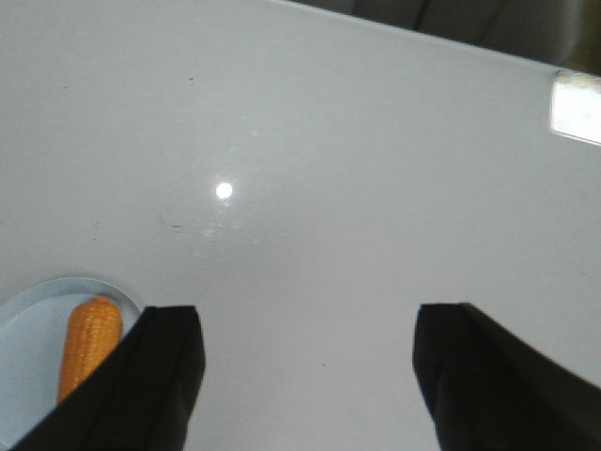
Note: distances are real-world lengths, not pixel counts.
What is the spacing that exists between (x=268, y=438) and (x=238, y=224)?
23.3 cm

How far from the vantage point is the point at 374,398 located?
1.576ft

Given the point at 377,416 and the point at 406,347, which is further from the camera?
the point at 406,347

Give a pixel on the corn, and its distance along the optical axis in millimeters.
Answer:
(89, 341), 447 millimeters

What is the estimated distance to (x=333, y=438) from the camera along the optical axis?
1.517ft

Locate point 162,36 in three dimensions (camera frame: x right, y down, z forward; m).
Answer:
(-0.192, -0.254, 0.664)

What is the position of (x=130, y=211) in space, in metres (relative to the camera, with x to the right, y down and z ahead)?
(-0.198, -0.003, 0.549)

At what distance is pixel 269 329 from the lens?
0.503 meters

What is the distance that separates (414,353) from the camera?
0.108m

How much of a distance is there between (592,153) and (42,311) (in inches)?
27.89

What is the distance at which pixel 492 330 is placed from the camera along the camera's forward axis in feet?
0.305

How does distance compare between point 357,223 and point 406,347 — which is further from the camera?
point 357,223

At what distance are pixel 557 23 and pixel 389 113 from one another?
30.1 cm

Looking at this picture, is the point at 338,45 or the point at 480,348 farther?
the point at 338,45

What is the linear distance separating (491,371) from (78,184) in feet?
1.854

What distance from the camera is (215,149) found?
594 mm

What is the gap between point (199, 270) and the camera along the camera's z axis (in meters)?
0.526

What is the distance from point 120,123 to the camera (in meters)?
0.600
